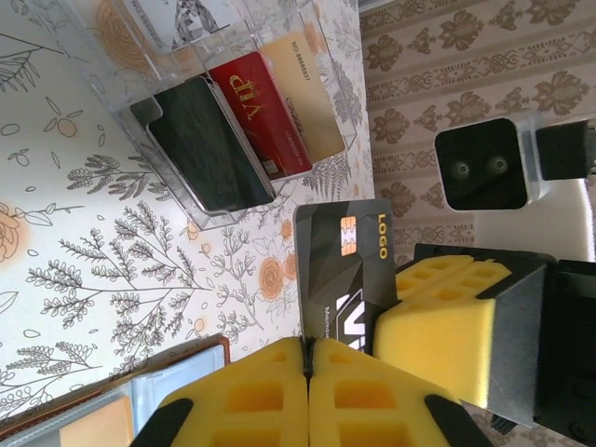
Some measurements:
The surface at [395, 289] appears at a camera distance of 12 centimeters.
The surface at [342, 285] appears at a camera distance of 10 centimeters.
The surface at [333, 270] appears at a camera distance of 10 centimeters.
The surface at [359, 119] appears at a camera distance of 60 centimeters.
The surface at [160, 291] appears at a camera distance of 23 centimeters.
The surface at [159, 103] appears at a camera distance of 21 centimeters.
